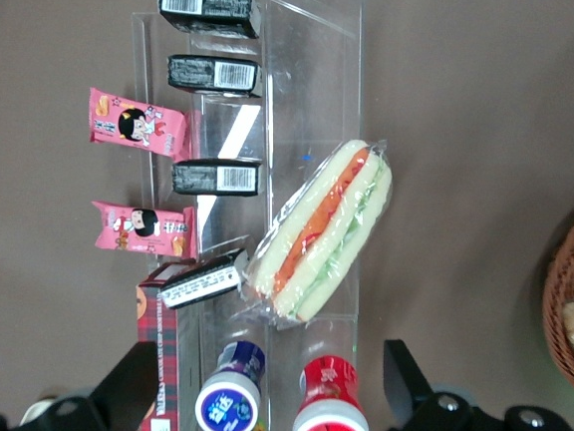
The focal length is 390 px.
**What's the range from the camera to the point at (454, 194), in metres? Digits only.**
0.450

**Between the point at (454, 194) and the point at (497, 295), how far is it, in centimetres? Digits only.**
14.0

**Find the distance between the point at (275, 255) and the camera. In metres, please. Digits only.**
0.226

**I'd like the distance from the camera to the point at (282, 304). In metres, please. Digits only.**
0.214

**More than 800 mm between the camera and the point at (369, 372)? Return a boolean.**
False

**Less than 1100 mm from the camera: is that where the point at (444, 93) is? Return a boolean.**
True

